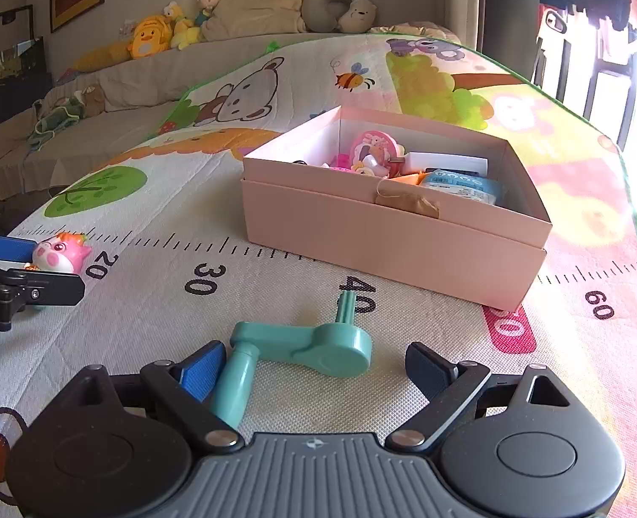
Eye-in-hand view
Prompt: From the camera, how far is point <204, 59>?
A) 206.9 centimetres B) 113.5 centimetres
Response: B

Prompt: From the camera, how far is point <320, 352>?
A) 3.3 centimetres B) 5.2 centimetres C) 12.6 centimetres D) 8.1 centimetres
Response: C

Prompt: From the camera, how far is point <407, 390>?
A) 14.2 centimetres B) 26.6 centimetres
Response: A

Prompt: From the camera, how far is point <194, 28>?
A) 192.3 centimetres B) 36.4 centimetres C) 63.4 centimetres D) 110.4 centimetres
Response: D

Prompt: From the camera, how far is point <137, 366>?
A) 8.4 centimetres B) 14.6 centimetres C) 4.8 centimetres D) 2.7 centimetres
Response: B

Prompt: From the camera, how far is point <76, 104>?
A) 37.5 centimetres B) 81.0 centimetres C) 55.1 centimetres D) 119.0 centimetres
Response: D

